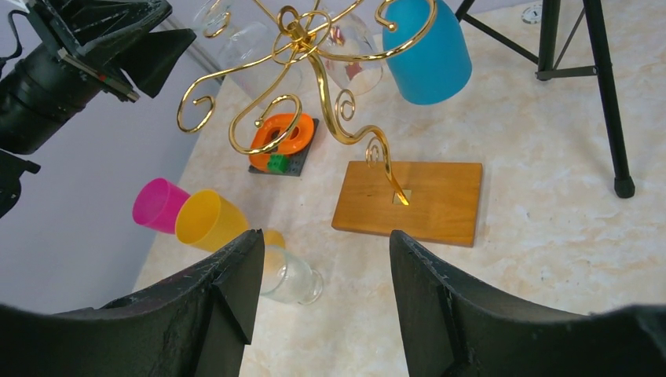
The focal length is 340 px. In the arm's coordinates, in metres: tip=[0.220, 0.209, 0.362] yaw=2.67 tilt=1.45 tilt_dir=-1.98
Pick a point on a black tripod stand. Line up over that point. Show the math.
Black tripod stand: at (600, 70)
Spot straight below the gripper: (455, 344)
Error right in the image ~ 0.210 m
Error up in the image ~ 0.222 m
Image right, in the arm's axes = (cos(yaw), sin(yaw)) = (cos(2.67), sin(2.67)) = (-0.891, 0.454)
Image up, in the arm's axes = (-sin(yaw), cos(yaw)) = (-0.454, -0.891)
Move = error right * image right + error up * image up = 0.210 * (-0.891, 0.454) + 0.222 * (-0.454, -0.891) = (-0.288, -0.102) m
Goal = tip + move = (0.220, 0.209) + (-0.288, -0.102) = (-0.068, 0.107) m
Length of the move = sqrt((-0.288)**2 + (-0.102)**2) = 0.306 m
Lined up to begin with (within 0.02 m)? 0.306 >= 0.02, so no
